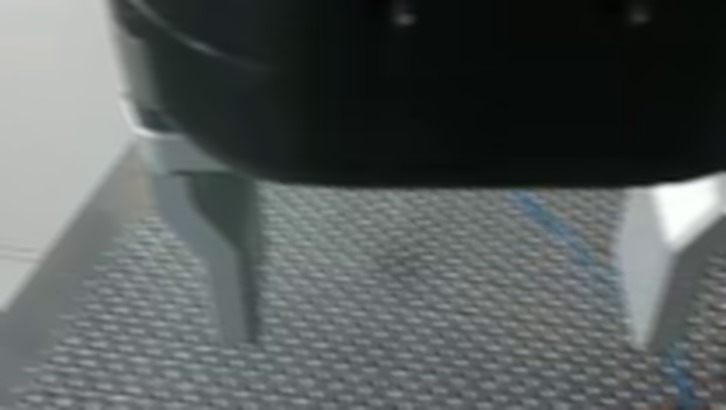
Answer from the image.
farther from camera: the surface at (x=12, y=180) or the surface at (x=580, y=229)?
the surface at (x=12, y=180)
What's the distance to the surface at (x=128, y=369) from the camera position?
approximately 0.720 meters
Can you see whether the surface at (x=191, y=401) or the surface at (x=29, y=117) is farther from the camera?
the surface at (x=29, y=117)
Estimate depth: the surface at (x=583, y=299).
approximately 0.788 meters
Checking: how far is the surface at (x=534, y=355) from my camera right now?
approximately 0.733 meters
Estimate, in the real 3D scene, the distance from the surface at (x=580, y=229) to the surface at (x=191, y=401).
approximately 0.354 meters
